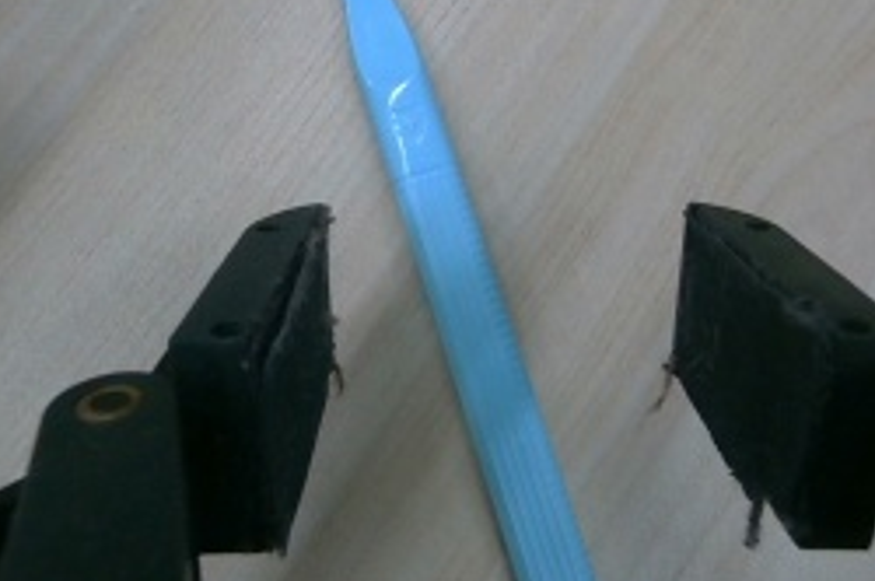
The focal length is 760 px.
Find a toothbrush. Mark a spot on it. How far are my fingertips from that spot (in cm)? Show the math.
Where the fingertips would meet: at (513, 257), depth ≈ 11.4 cm
Toothbrush: at (537, 530), depth ≈ 12.5 cm
Forward = object depth - fingertip depth = 12.5 - 11.4 = 1.1 cm
Right of the fingertips ≈ 0.5 cm
Down from the fingertips ≈ 4.6 cm
Total distance = √(forward² + right² + down²) = √(1.1² + 0.5² + 4.6²) = 4.8 cm
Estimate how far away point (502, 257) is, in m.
0.138
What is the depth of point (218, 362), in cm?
6.8
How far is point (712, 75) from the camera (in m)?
0.147
